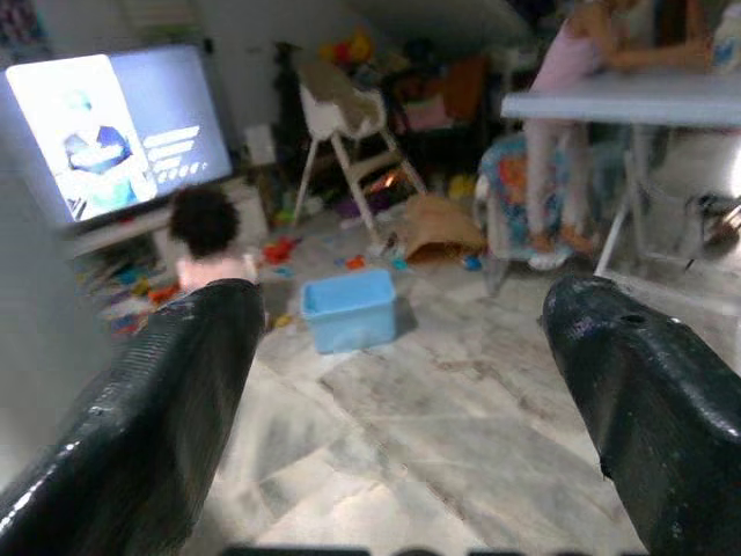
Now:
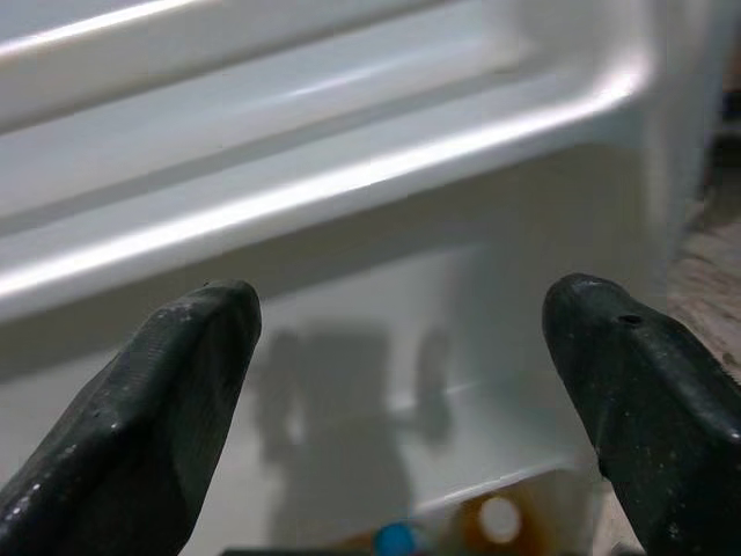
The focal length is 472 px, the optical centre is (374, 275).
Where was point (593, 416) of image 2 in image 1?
on the gripper
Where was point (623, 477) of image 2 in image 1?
on the gripper
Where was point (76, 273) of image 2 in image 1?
out of view
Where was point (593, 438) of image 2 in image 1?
on the gripper
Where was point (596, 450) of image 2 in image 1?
on the gripper
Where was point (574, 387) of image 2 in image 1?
on the gripper
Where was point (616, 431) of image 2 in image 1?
on the gripper
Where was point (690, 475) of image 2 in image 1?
on the gripper
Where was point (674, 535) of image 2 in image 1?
on the gripper
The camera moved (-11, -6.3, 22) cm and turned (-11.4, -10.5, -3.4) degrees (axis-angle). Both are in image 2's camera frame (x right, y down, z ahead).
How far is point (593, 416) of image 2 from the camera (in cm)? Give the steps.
In image 1: it moves with the camera, so can't triangulate
Depth ≈ 8.3 cm
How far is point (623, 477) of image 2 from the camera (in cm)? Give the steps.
In image 1: it moves with the camera, so can't triangulate
Depth ≈ 7.4 cm
